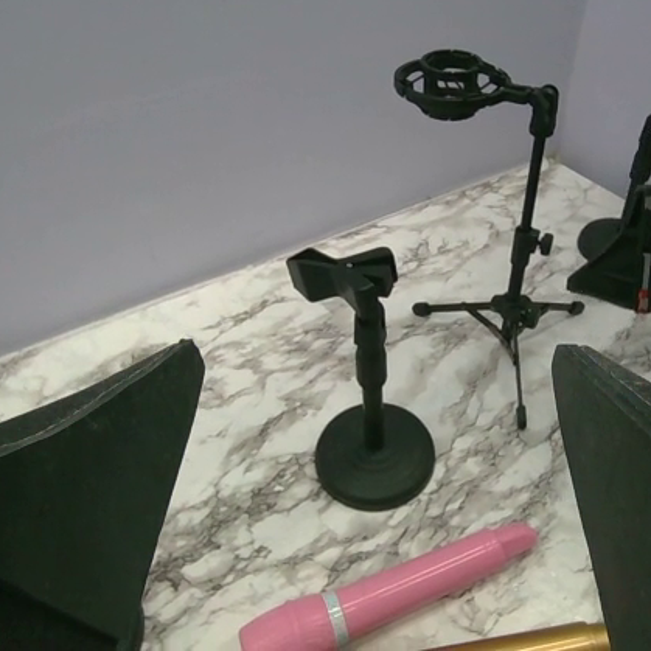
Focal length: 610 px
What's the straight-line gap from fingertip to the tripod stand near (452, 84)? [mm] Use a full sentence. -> Measured from the fingertips, the tripod stand near (452, 84) is 402mm away.
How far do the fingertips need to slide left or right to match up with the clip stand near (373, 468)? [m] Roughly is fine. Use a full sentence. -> The lateral offset of the clip stand near (373, 468) from the gripper fingertips is 0.02m left.
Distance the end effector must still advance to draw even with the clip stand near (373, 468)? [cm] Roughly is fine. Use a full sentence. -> The gripper's remaining advance to be level with the clip stand near (373, 468) is 14cm.
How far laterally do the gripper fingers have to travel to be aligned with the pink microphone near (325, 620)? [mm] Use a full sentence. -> Centering the tool tip on the pink microphone near (325, 620) calls for a sideways translation of 49mm left.
